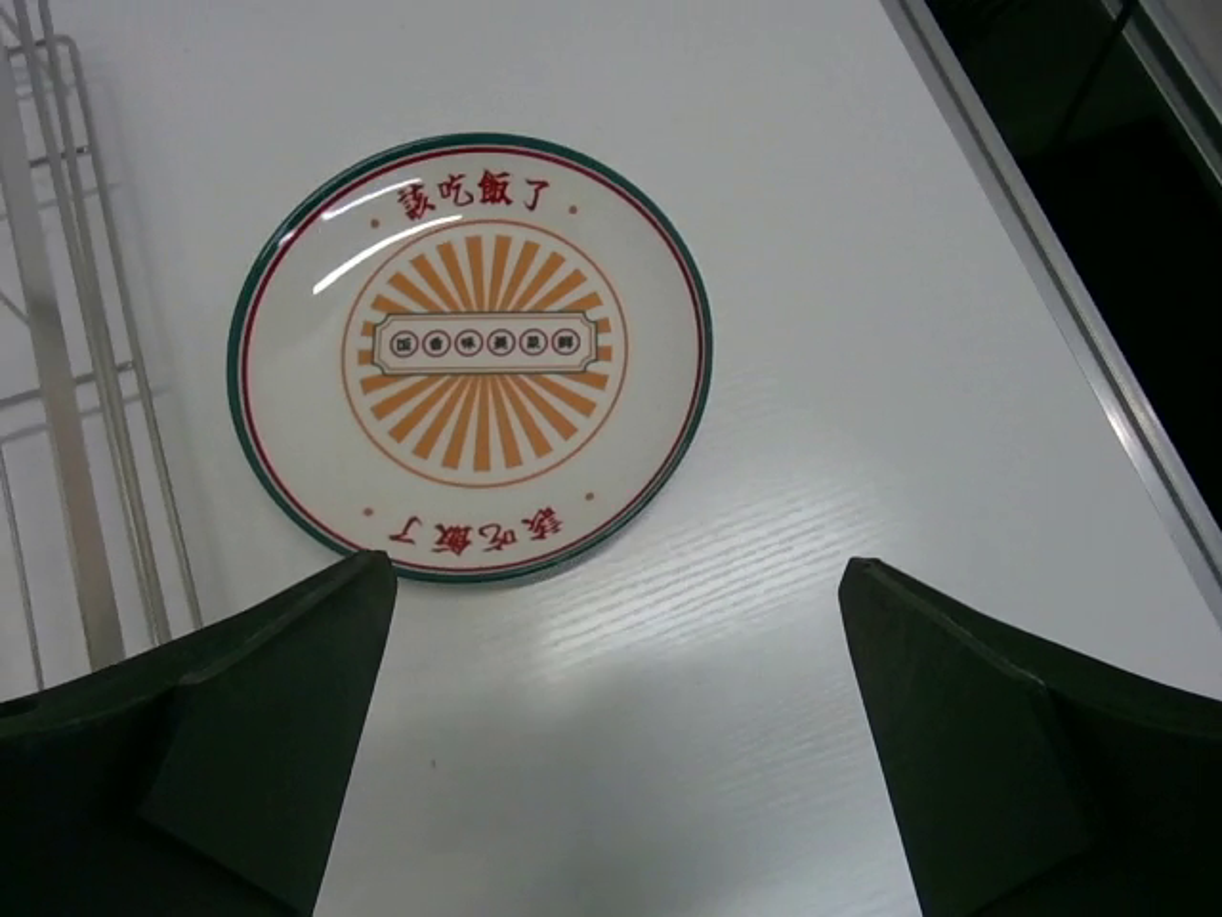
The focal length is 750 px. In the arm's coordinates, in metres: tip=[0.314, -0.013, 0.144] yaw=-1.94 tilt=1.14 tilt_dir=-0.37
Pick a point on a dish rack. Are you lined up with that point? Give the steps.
Dish rack: at (96, 564)
Going straight down, the gripper lands at: (620, 634)
Gap right in the picture: about -0.212 m
Gap up in the picture: about 0.029 m
Picture right, in the arm's axes = (cos(yaw), sin(yaw)) = (cos(-1.94), sin(-1.94)) = (-0.361, -0.933)
Picture up, in the arm's axes = (-sin(yaw), cos(yaw)) = (0.933, -0.361)
Move = gap right * picture right + gap up * picture up = -0.212 * (-0.361, -0.933) + 0.029 * (0.933, -0.361) = (0.104, 0.187) m
New position = tip + move = (0.314, -0.013) + (0.104, 0.187) = (0.418, 0.174) m
Length of the move = sqrt(0.104^2 + 0.187^2) = 0.214 m
Lined up (within 0.02 m)? 0.214 >= 0.02, so no
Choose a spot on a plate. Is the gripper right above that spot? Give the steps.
Plate: at (472, 329)
Going straight down, the gripper lands at: (620, 634)
Gap right in the picture: about -0.064 m
Gap up in the picture: about 0.132 m
Picture right, in the arm's axes = (cos(yaw), sin(yaw)) = (cos(-1.94), sin(-1.94)) = (-0.361, -0.933)
Picture up, in the arm's axes = (-sin(yaw), cos(yaw)) = (0.933, -0.361)
Move = gap right * picture right + gap up * picture up = -0.064 * (-0.361, -0.933) + 0.132 * (0.933, -0.361) = (0.146, 0.012) m
New position = tip + move = (0.314, -0.013) + (0.146, 0.012) = (0.460, -0.001) m
Length of the move = sqrt(0.146^2 + 0.012^2) = 0.146 m
Lined up (within 0.02 m)? 0.146 >= 0.02, so no
